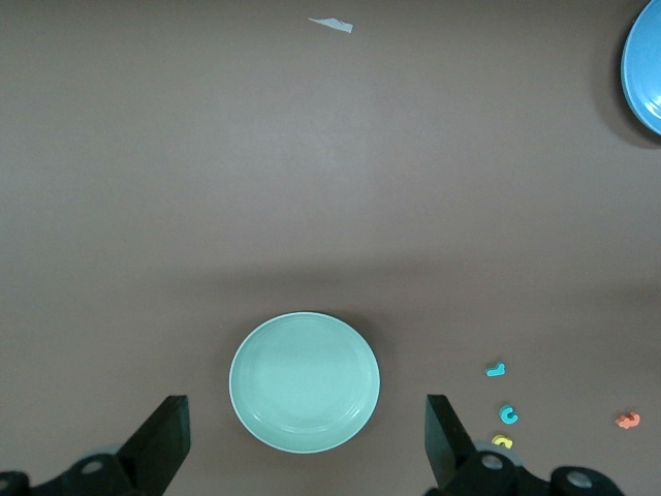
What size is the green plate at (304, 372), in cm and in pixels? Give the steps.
True size ≈ 19.8 cm
Edge pixels: (229, 382), (379, 382)
Size in pixels = 379 − 229 = 150 px
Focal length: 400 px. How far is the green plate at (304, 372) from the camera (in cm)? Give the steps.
Depth = focal length × true size ÷ size in pixels = 400 × 19.8 ÷ 150 = 52.8 cm
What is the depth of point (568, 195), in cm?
52.6
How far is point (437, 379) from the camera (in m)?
0.56
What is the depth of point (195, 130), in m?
0.50
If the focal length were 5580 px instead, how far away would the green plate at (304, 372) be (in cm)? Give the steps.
Depth = focal length × true size ÷ size in pixels = 5580 × 19.8 ÷ 150 = 736.6 cm
